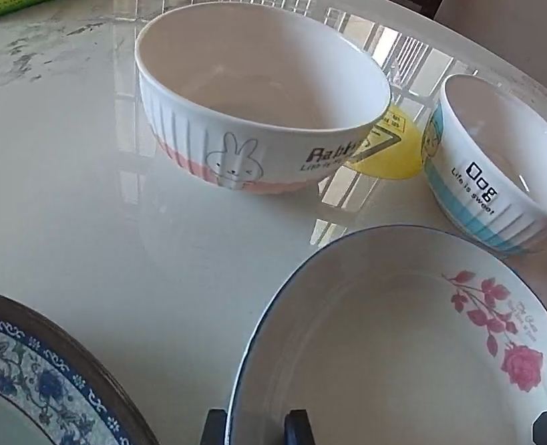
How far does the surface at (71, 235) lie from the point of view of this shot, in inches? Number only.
6.3

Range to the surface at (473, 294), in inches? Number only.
6.4

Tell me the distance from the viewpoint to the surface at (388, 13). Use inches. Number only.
16.6

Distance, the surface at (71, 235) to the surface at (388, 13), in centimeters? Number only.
42.4

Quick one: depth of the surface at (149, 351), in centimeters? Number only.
13.9

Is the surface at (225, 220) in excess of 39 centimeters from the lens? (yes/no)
No

